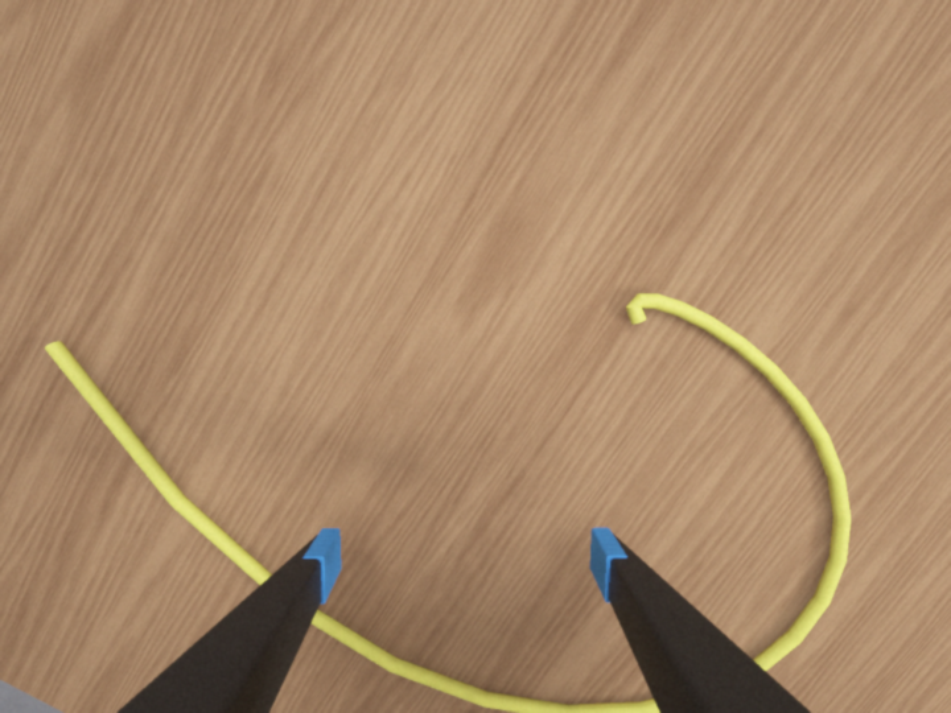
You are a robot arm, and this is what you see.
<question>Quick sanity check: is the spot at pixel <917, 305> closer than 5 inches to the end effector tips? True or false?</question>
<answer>False</answer>
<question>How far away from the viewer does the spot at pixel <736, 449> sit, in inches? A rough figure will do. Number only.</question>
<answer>8</answer>
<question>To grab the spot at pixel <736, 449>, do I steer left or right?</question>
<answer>right</answer>
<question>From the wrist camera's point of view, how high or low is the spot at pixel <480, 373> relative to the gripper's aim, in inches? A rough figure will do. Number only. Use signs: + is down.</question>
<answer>-2</answer>
